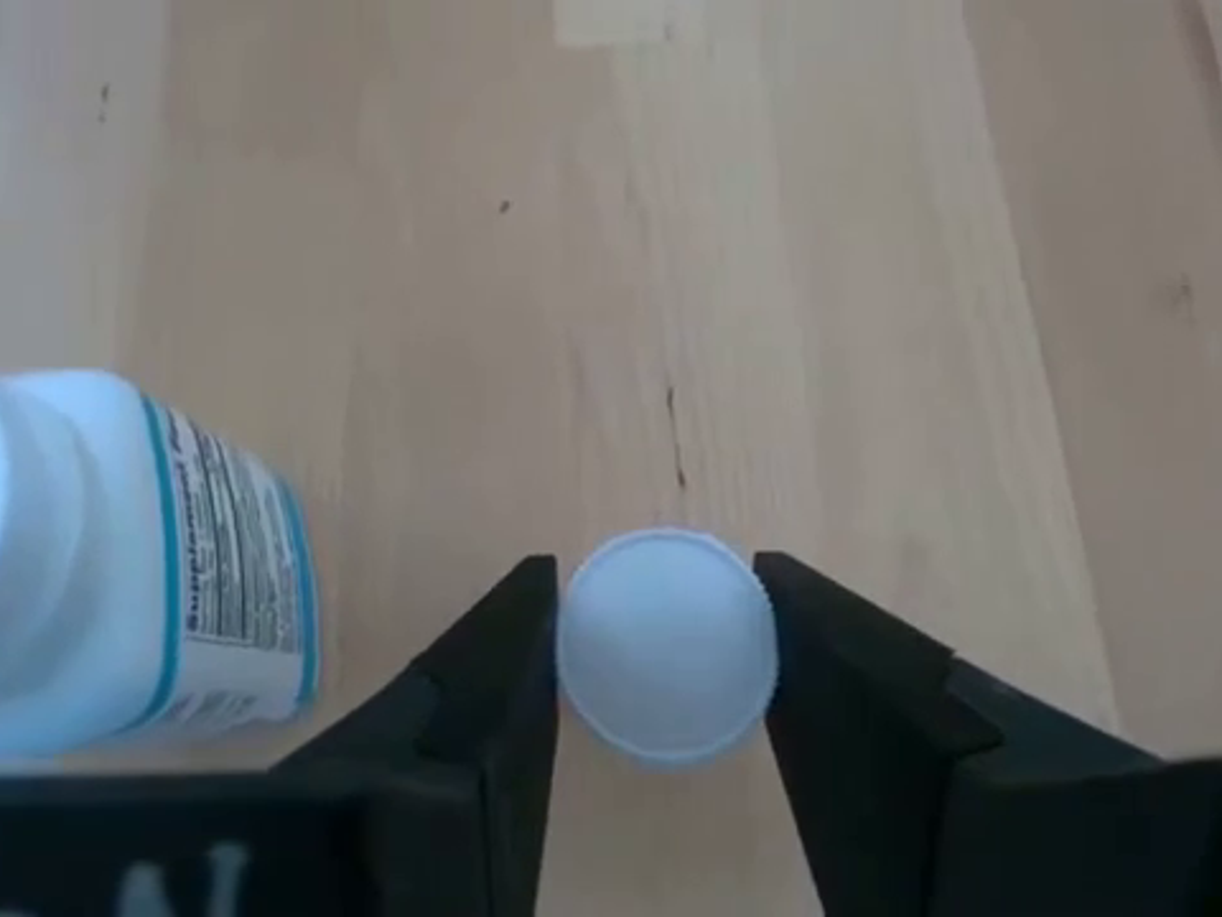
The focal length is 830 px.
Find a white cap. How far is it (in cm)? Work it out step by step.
Pixel: (665, 645)
Endpoints: (667, 528), (667, 762)
Size in pixels = 762 - 528 = 234 px
Real size ≈ 2.6 cm
Distance from the camera = focal length * real size / size in pixels = 830 * 2.6 / 234 = 9.2 cm
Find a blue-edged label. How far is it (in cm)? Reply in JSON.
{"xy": [240, 566], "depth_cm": 12.8}
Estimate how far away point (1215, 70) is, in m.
0.179
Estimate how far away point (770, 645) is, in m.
0.092
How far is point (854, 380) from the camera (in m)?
0.164
